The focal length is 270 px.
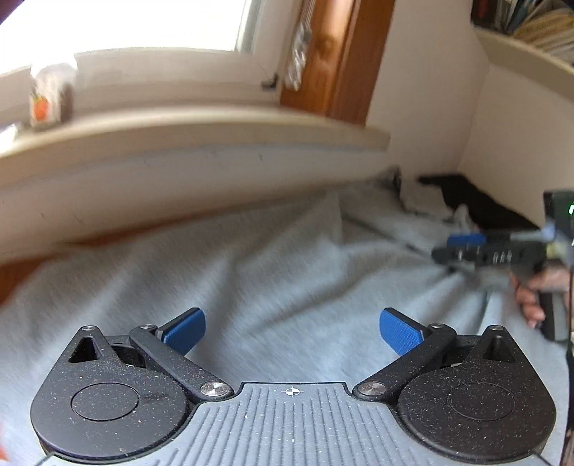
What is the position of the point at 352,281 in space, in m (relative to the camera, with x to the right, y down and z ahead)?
(0.051, 0.032, 0.226)

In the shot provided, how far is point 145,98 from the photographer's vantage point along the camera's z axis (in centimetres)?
25.0

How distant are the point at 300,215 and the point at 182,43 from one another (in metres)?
0.28

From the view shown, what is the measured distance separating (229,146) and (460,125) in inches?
26.80

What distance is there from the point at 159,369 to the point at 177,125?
0.595 ft

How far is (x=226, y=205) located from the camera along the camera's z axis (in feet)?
0.98

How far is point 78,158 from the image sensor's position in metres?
0.14

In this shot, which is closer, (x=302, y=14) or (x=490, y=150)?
(x=302, y=14)

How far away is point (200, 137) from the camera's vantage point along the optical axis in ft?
0.65

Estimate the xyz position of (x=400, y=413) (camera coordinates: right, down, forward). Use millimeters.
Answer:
(25, 40, 50)

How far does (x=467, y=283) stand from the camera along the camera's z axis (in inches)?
9.84

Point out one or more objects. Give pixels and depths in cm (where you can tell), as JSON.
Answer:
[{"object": "small jar", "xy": [50, 96]}, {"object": "dark garment", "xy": [477, 204], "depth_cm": 54.6}, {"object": "light grey sweatshirt", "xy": [250, 272], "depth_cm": 20.7}, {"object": "window sill", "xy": [201, 132]}]

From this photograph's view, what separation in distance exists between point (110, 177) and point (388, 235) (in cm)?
30.5

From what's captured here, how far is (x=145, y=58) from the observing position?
0.22 m

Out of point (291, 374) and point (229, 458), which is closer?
point (229, 458)

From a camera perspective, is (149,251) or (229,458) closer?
(229,458)

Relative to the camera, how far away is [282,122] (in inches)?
9.67

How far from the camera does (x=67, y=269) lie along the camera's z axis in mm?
148
